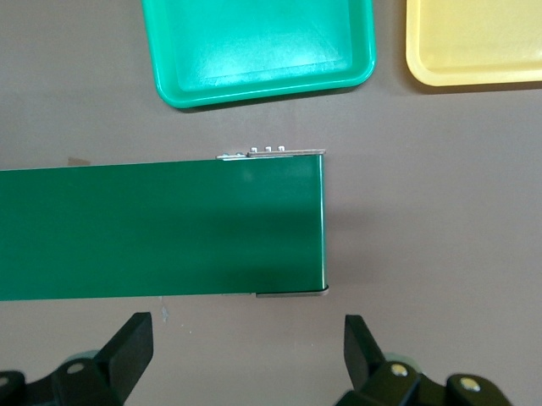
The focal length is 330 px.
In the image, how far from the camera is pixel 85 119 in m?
0.409

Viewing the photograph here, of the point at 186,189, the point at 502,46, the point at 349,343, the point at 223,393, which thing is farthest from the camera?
the point at 223,393

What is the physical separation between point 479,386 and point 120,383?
11.8 cm

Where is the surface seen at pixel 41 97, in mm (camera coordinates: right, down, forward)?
(-289, -134, 406)

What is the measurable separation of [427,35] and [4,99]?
1.709ft

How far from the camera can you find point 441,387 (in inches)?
4.05

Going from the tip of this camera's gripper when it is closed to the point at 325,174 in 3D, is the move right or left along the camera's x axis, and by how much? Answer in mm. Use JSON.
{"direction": "right", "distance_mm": 76}

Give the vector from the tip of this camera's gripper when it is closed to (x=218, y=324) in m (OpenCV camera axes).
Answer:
(-0.064, 0.105, 0.284)

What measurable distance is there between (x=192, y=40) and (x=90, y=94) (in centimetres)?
14.5

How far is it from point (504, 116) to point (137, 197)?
438mm

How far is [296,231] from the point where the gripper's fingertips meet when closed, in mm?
196

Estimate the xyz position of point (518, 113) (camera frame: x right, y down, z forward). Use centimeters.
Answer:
(29.6, -11.0, 39.2)

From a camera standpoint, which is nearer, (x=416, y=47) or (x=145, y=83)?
(x=416, y=47)

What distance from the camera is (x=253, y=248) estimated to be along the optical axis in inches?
14.02

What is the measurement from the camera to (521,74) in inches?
14.29

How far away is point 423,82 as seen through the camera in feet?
1.196

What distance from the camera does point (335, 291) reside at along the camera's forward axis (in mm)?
436

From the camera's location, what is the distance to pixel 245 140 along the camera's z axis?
1.336ft

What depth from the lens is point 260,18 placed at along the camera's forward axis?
15.06 inches

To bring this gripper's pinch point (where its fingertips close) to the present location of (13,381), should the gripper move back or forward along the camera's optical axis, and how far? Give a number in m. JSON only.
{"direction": "back", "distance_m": 0.064}

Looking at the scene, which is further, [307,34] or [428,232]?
[428,232]

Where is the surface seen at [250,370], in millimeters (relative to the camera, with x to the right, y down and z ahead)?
(-32, 233, 458)

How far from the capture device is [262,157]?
0.340 metres

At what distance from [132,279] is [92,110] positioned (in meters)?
0.217

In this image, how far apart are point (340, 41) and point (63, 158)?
37.6 cm

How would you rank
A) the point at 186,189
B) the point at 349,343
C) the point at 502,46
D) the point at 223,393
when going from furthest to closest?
the point at 223,393, the point at 502,46, the point at 186,189, the point at 349,343

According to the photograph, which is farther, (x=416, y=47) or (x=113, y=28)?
(x=113, y=28)
